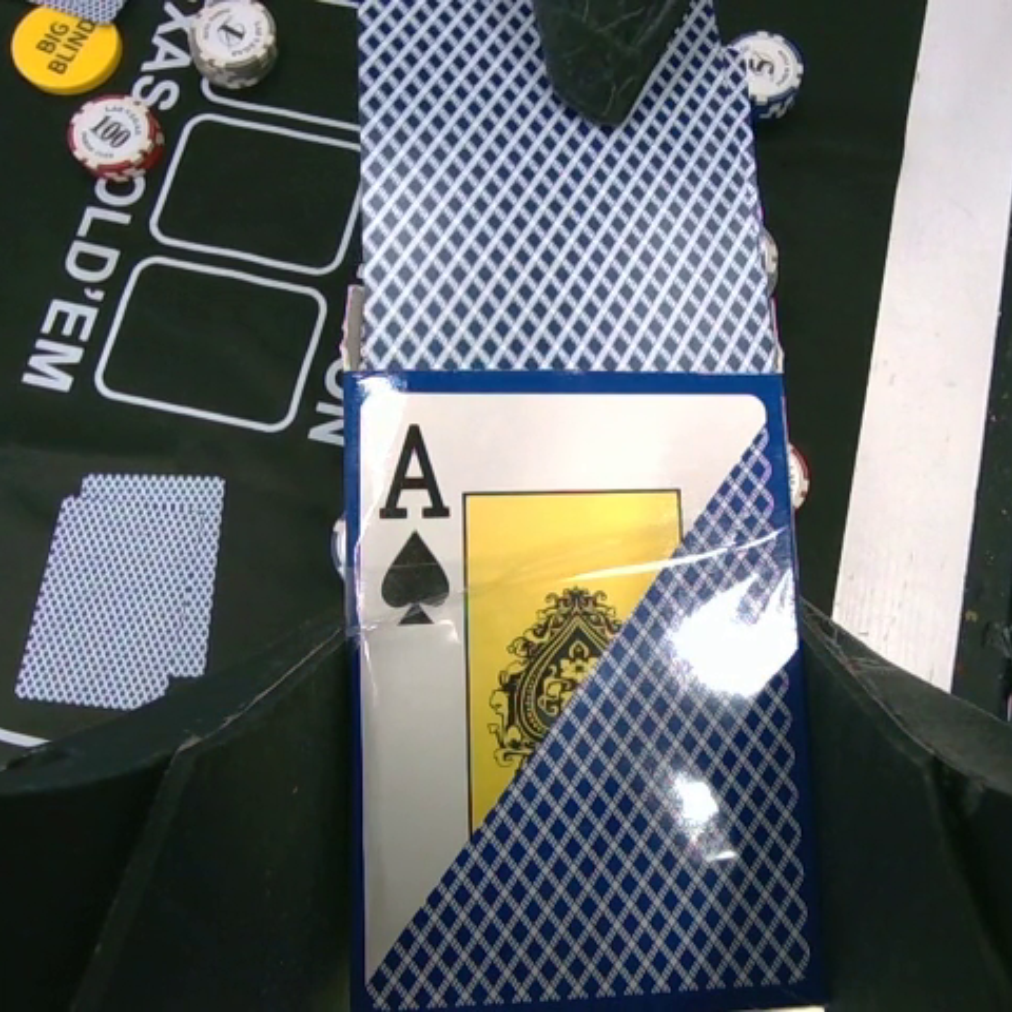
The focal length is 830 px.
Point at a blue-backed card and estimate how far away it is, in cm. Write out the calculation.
Location: (559, 232)
Opposite edges: (361, 187), (757, 187)
Apparent span = 757 - 361 = 396 px
Actual span ≈ 6.2 cm
Distance from the camera = focal length · actual span / apparent span = 830 · 6.2 / 396 = 13.0 cm
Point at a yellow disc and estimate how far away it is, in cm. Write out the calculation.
Location: (64, 43)
Opposite edges: (11, 41), (117, 68)
Apparent span = √((117 - 11)² + (68 - 41)²) = 109 px
Actual span ≈ 5.4 cm
Distance from the camera = focal length · actual span / apparent span = 830 · 5.4 / 109 = 41.1 cm
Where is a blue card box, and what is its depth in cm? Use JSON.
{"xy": [580, 696], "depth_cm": 11.3}
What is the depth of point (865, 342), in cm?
39.3
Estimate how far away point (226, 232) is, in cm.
39.1
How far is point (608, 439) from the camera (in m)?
0.12
